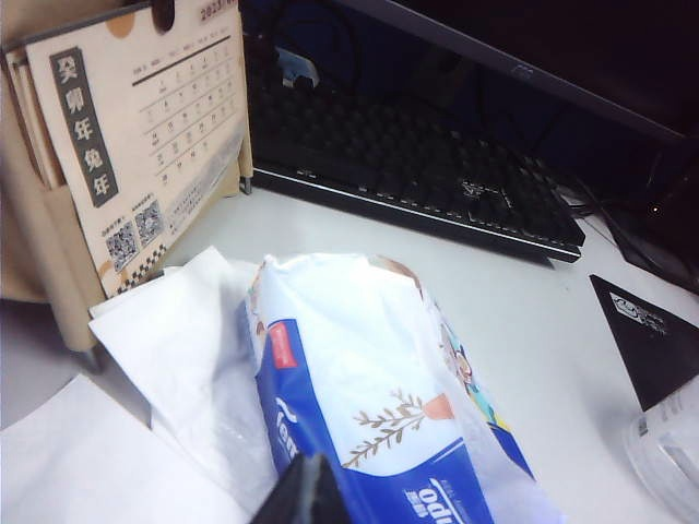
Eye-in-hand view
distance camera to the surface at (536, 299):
46 cm.
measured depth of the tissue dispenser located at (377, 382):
22 cm.
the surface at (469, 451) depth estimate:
21 cm.
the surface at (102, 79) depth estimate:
20 cm.
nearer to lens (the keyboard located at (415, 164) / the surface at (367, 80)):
The keyboard located at (415, 164).
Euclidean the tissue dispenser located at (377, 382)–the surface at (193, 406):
9 cm.
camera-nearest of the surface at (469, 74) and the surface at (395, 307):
The surface at (395, 307).
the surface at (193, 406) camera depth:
23 cm.
